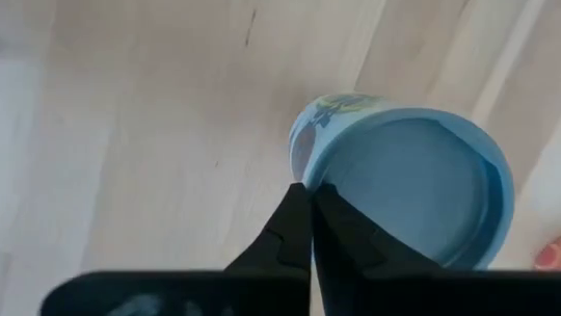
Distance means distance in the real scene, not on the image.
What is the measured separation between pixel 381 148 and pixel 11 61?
0.22 meters

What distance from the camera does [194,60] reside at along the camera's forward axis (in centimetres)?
20.4

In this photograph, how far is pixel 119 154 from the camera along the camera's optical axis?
0.22 metres

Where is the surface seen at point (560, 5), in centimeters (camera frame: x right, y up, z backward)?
(17.3, 9.4, -20.8)

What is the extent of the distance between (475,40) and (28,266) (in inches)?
13.24

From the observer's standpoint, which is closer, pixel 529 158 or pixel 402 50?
pixel 402 50

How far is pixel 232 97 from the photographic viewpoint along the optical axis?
211 mm

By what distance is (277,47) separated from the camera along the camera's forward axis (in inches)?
8.07

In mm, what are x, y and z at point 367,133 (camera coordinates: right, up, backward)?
(30, 8, -116)

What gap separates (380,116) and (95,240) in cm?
21.4

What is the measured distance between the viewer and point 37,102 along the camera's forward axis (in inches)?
8.07

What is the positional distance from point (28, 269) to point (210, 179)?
147 millimetres

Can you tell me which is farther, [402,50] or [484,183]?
[402,50]

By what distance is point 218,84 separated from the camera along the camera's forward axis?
8.20 inches

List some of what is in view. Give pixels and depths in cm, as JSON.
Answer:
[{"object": "pale lid", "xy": [412, 192], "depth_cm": 12.2}]

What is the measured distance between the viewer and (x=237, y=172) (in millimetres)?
222

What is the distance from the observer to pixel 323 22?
203 millimetres

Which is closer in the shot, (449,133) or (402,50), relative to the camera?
(449,133)
